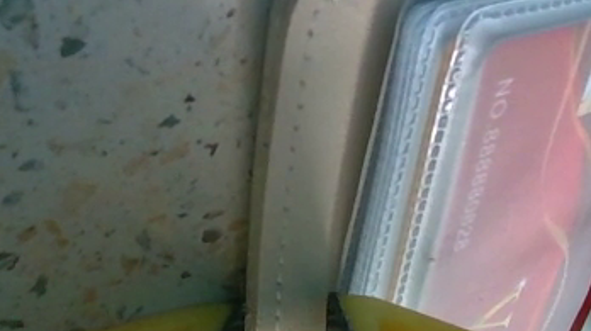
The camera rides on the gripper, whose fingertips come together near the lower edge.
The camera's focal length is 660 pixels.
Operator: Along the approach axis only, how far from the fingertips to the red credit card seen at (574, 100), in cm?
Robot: 1.3
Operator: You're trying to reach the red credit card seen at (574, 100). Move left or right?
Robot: right
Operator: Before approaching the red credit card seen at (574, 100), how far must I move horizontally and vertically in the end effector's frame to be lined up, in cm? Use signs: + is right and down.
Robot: (4.0, -2.9)
